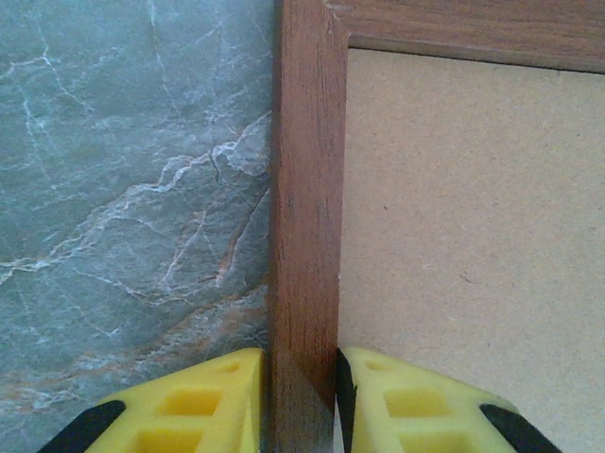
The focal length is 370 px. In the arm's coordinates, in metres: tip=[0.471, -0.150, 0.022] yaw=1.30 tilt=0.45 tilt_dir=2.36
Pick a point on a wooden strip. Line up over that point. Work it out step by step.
Wooden strip: pixel (309, 77)
Going straight down, the gripper lands at: (302, 364)
Error right in the picture ~ 0.002 m
Error up in the picture ~ 0.069 m
Picture right, in the arm's axes = (cos(yaw), sin(yaw)) = (cos(1.30), sin(1.30)) = (0.267, 0.964)
Picture up, in the arm's axes = (-sin(yaw), cos(yaw)) = (-0.964, 0.267)
Move = error right * picture right + error up * picture up = 0.002 * (0.267, 0.964) + 0.069 * (-0.964, 0.267) = (-0.066, 0.020) m
Target = tip + move = (0.471, -0.150) + (-0.066, 0.020) = (0.405, -0.130) m
Length of the move = sqrt((-0.066)**2 + 0.020**2) = 0.069 m
Lined up to begin with (within 0.02 m)? 0.069 >= 0.02, so no
